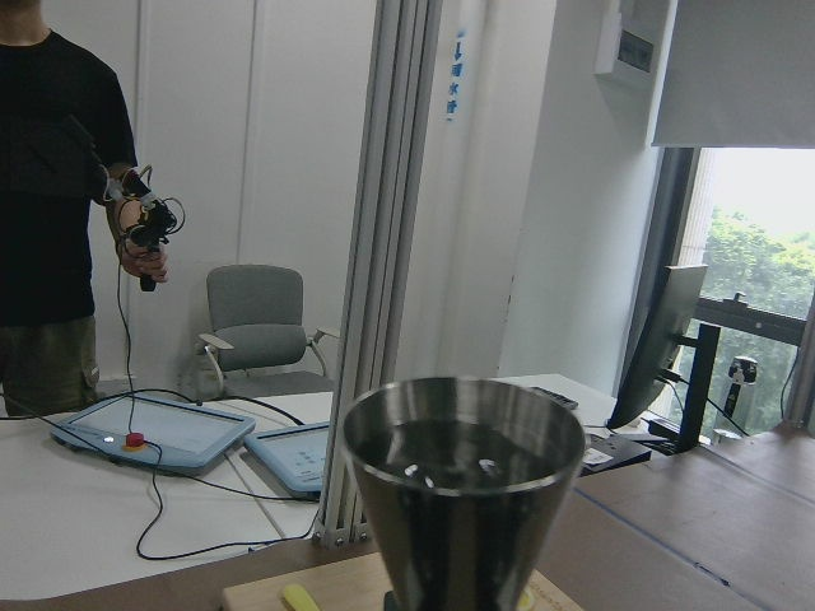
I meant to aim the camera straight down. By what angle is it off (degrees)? 83
